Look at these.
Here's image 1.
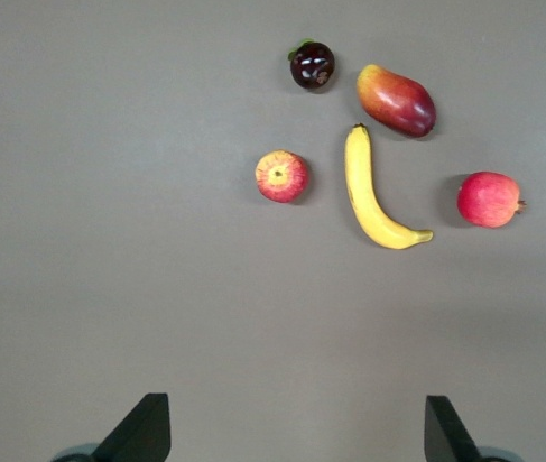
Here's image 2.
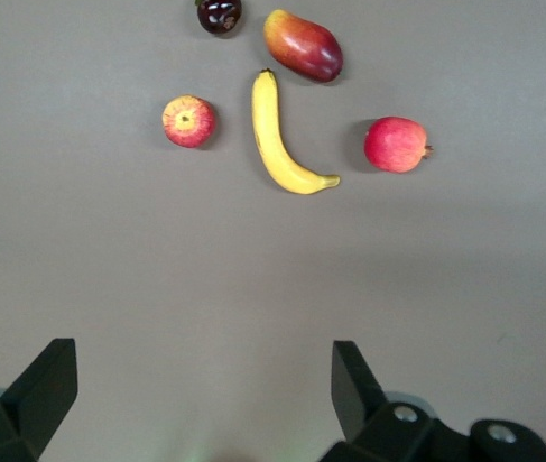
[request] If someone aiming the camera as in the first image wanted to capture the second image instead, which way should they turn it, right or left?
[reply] Right
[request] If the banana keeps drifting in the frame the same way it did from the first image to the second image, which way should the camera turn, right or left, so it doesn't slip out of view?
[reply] Left
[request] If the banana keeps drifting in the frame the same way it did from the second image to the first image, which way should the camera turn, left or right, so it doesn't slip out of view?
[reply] Right
